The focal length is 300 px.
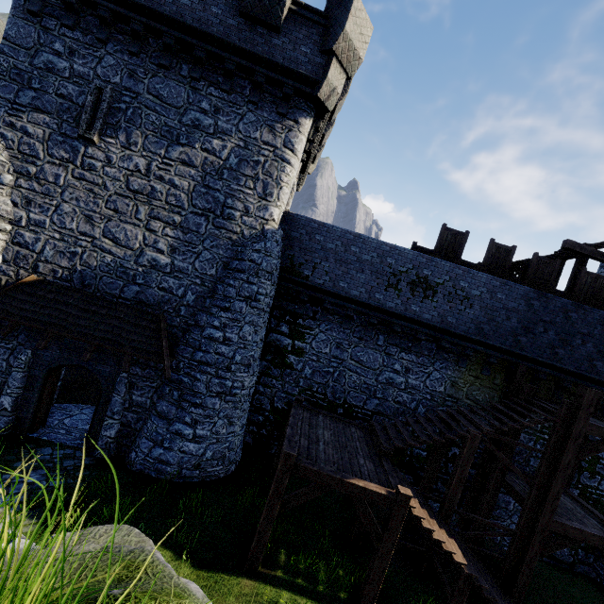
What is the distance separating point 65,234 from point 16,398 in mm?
5695

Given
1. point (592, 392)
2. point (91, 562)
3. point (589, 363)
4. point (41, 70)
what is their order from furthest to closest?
point (589, 363) > point (41, 70) > point (592, 392) > point (91, 562)

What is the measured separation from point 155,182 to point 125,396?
744cm

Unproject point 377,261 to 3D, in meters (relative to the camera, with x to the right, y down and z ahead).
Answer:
(3.04, -1.61, 12.09)

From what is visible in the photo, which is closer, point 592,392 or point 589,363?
point 592,392

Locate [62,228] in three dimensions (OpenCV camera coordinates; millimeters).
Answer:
(-7860, -2403, 9922)

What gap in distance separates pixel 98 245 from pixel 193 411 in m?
6.39

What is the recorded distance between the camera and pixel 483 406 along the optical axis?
10.6m

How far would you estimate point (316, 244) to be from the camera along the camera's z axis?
1220 centimetres

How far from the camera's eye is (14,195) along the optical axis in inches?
381

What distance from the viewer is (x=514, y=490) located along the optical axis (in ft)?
33.5

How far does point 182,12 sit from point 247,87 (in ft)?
8.81

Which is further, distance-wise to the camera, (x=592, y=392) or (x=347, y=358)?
(x=347, y=358)

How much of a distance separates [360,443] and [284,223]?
28.1ft

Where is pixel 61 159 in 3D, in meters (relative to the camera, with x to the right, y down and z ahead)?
(-7.77, -4.60, 9.77)

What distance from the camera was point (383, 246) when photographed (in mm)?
12070

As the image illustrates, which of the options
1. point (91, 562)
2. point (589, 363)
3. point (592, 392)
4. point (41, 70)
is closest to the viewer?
point (91, 562)

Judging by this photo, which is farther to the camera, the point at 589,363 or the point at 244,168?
the point at 589,363

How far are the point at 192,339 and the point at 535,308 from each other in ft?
42.8

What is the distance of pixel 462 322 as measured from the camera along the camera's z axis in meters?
12.0

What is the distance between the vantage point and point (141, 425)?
1069 cm

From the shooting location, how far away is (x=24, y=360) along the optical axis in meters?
9.91

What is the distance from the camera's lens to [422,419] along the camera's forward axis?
10664 millimetres
